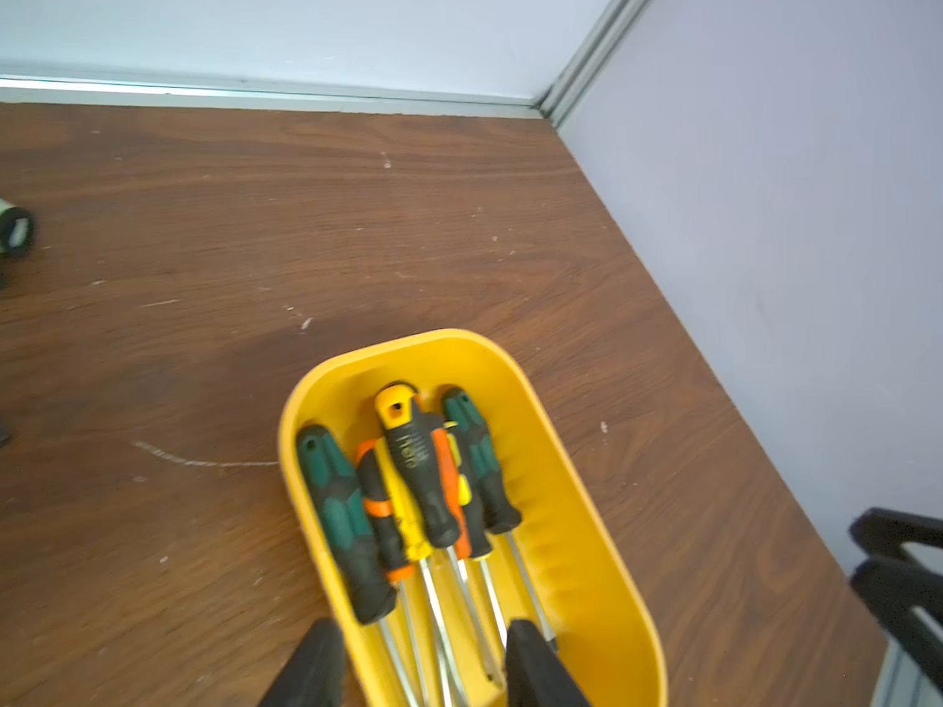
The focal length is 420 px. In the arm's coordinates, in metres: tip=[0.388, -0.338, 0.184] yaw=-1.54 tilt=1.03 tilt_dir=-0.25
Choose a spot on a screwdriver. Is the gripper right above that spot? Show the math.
Screwdriver: at (328, 473)
Spot straight below the gripper: (295, 629)
Offset right in the image ≈ 0.002 m
Offset up in the image ≈ 0.071 m
Image right, in the arm's axes = (cos(yaw), sin(yaw)) = (cos(-1.54), sin(-1.54)) = (0.031, -1.000)
Image up, in the arm's axes = (-sin(yaw), cos(yaw)) = (1.000, 0.031)
Move = offset right · image right + offset up · image up = 0.002 · (0.031, -1.000) + 0.071 · (1.000, 0.031) = (0.071, 0.000) m
Target = tip + move = (0.388, -0.338) + (0.071, 0.000) = (0.459, -0.338) m
Length of the move = √(0.071² + 0.000²) = 0.071 m
Lined up (within 0.02 m)? 0.071 ≥ 0.02, so no
